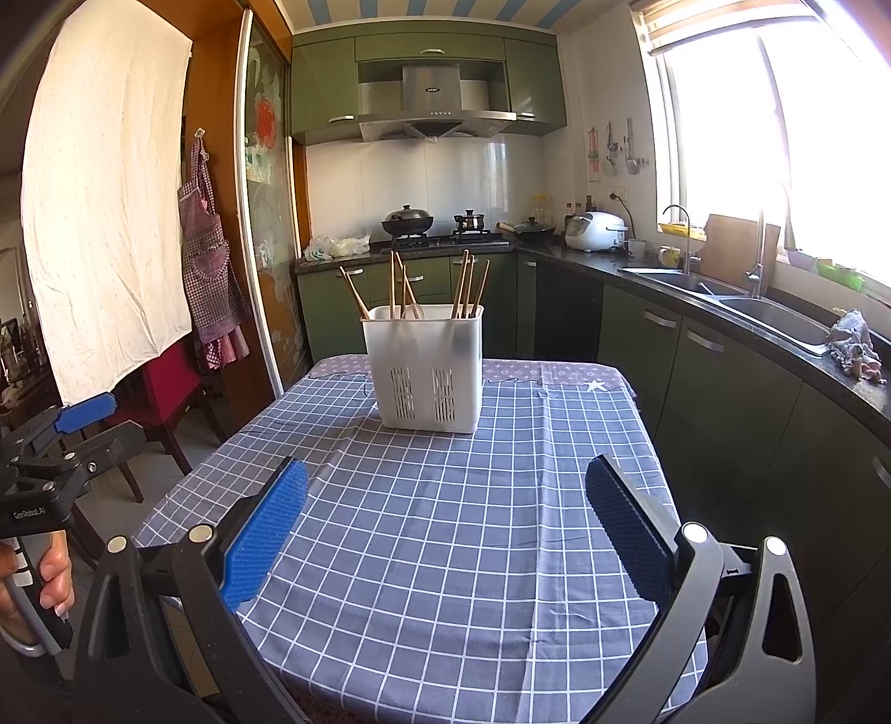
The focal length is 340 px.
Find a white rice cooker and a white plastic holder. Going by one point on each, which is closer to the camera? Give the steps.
White rice cooker: at (592, 230), depth: about 150.3 cm
White plastic holder: at (425, 365), depth: about 40.8 cm
Compare the depths: 40.8 < 150.3
Answer: white plastic holder
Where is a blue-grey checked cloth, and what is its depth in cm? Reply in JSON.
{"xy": [446, 576], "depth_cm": 25.5}
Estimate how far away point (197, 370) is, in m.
1.33
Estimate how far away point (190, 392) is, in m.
1.26
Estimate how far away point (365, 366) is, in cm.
66.8
